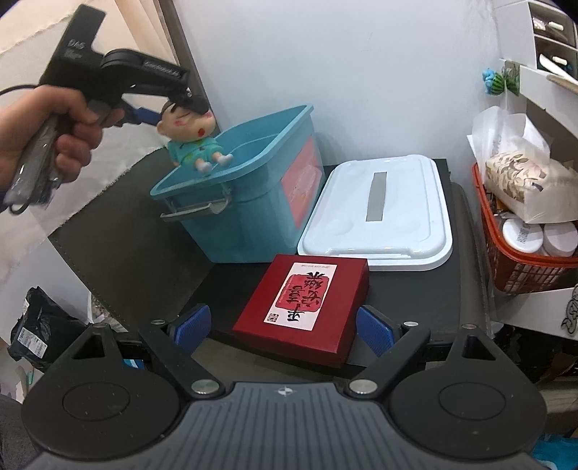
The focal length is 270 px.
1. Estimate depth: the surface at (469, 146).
39.0 cm
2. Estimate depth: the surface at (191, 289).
41.7 cm
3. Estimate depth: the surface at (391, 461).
3.2 cm
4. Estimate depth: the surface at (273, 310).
25.4 cm
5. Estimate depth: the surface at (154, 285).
36.7 cm
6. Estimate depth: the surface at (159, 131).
27.5 cm
